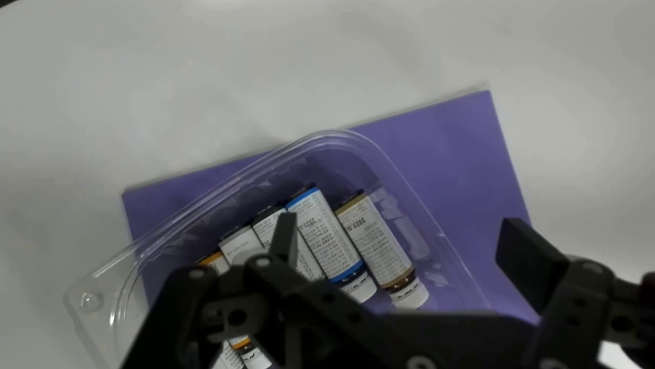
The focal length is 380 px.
the blue-banded bottle at (324, 233) vs point (47, 222) farther - Point (47, 222).
the brown-banded bottle at (376, 241) vs point (82, 203) farther - Point (82, 203).
distance from camera to point (377, 264) - 22.7 cm.
